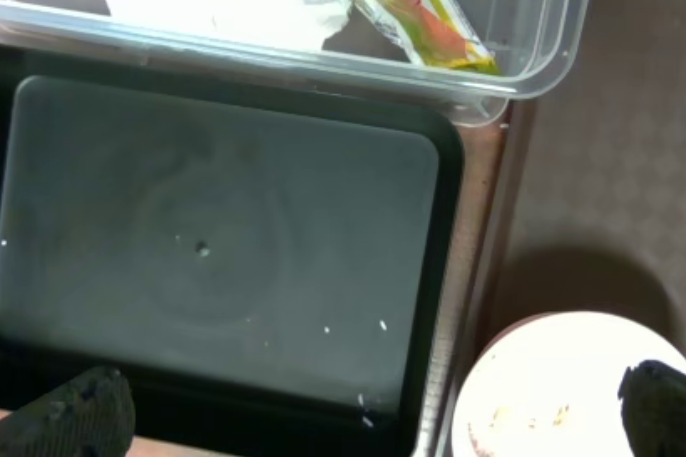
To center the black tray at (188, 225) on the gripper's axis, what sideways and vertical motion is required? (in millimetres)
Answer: left: 104 mm, then down: 77 mm
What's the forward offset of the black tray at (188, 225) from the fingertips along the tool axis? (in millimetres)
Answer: 201 mm
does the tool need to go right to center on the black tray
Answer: no
